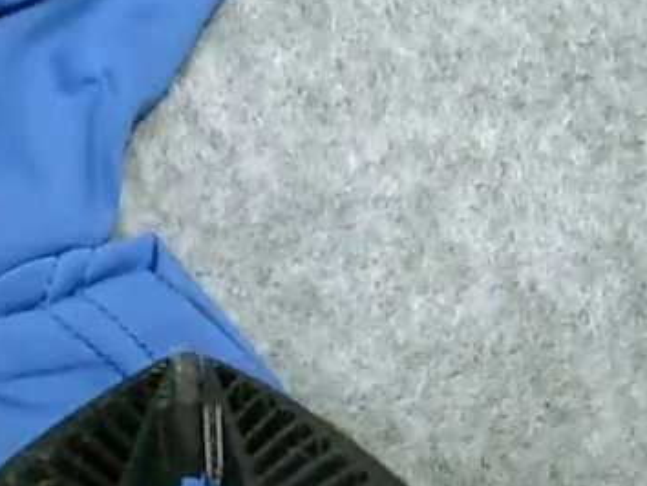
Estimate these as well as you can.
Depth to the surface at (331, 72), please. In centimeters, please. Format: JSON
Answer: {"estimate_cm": 18}
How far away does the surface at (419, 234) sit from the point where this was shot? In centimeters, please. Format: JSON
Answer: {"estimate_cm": 18}
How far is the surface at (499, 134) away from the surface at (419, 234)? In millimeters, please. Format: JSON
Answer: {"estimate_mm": 31}
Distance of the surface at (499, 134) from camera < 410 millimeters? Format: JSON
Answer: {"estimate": true}
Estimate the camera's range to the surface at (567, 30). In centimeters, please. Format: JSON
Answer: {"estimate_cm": 20}
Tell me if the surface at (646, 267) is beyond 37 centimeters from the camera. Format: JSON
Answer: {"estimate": false}
